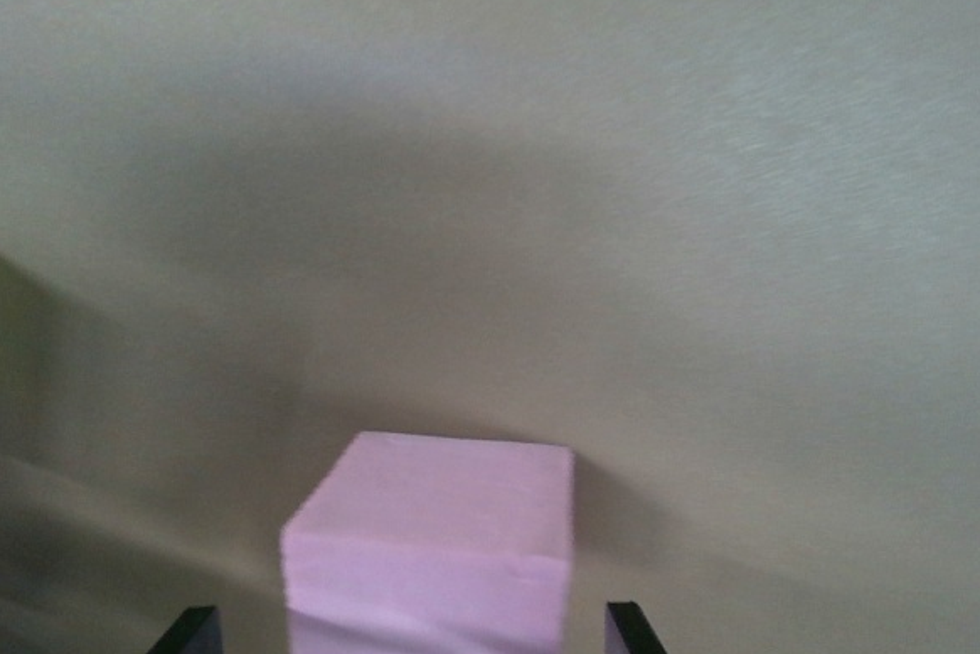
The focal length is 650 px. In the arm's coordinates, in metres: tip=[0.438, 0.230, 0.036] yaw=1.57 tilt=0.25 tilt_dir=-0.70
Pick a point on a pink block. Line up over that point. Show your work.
Pink block: pixel (431, 617)
Where the gripper would land: (415, 612)
Offset right in the picture ≈ 0.009 m
Offset up in the picture ≈ 0.017 m
Picture right, in the arm's axes = (cos(yaw), sin(yaw)) = (cos(1.57), sin(1.57)) = (0.001, 1.000)
Picture up, in the arm's axes = (-sin(yaw), cos(yaw)) = (-1.000, 0.001)
Move = offset right × picture right + offset up × picture up = 0.009 × (0.001, 1.000) + 0.017 × (-1.000, 0.001) = (-0.017, 0.009) m
Goal = tip + move = (0.438, 0.230) + (-0.017, 0.009) = (0.421, 0.239) m
Distance to move = √((-0.017)² + 0.009²) = 0.019 m
Lined up before moving (within 0.02 m)? 0.019 < 0.02, so yes
